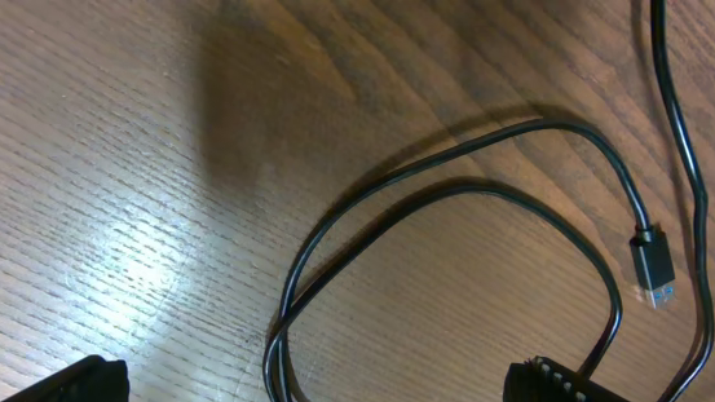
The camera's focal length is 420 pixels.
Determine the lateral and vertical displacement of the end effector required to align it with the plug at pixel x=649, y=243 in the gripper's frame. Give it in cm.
right 16.1 centimetres and down 2.1 centimetres
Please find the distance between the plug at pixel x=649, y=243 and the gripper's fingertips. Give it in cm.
about 19.4 centimetres
